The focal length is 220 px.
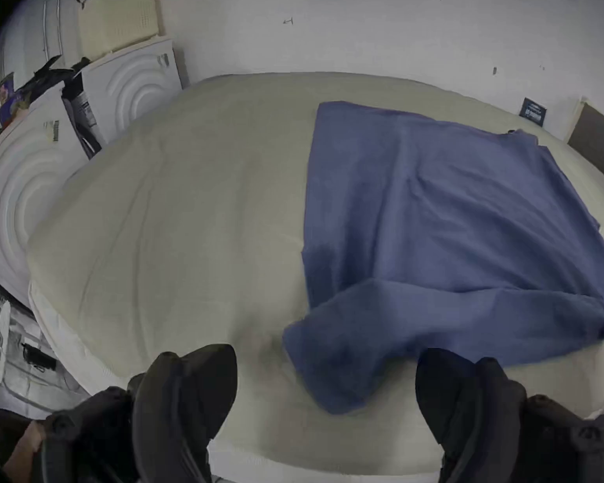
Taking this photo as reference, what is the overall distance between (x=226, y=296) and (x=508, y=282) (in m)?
0.269

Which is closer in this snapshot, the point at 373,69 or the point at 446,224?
the point at 446,224

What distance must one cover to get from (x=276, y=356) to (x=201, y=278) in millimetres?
95

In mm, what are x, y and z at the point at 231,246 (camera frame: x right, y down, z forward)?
(-66, 4, 202)

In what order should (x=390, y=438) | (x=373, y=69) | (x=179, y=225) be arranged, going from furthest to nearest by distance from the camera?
(x=373, y=69), (x=179, y=225), (x=390, y=438)

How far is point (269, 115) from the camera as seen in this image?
15.65 inches

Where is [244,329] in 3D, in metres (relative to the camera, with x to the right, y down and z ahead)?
(-0.043, 0.064, 0.152)

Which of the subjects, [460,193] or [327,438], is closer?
[327,438]

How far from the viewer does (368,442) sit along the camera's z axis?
0.097 meters

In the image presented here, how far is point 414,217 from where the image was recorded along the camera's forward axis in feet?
0.669

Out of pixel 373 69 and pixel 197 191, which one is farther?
pixel 373 69

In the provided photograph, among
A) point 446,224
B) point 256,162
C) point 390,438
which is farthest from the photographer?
point 256,162

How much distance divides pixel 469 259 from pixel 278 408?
20.5 cm

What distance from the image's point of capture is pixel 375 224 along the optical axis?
201mm

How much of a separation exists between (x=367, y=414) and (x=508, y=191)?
329mm

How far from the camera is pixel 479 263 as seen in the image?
164 mm

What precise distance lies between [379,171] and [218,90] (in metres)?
0.748

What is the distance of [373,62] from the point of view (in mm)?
758

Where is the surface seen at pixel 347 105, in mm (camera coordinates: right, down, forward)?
(85, -276, 389)

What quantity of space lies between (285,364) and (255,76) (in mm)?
1101

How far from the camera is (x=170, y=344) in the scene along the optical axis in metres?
0.148

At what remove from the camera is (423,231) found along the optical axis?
193mm

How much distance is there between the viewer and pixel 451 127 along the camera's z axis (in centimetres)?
34.8
